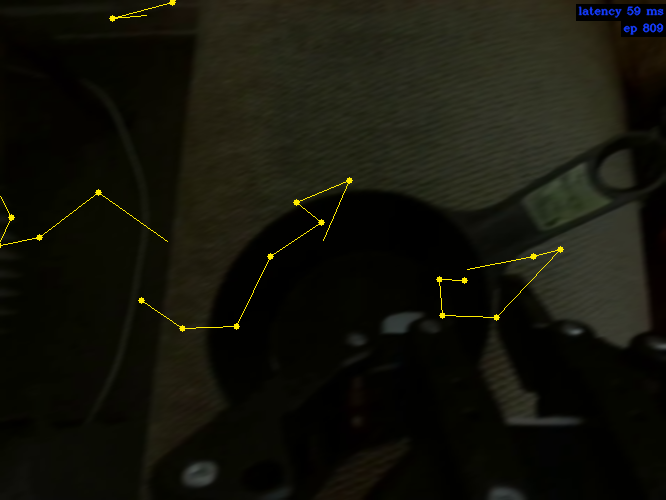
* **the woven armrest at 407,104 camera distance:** 8.8 inches
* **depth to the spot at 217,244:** 9.3 inches
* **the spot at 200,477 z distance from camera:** 3.2 inches
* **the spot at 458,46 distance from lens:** 9.0 inches
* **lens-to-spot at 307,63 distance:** 9.3 inches
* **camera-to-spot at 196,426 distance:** 8.7 inches
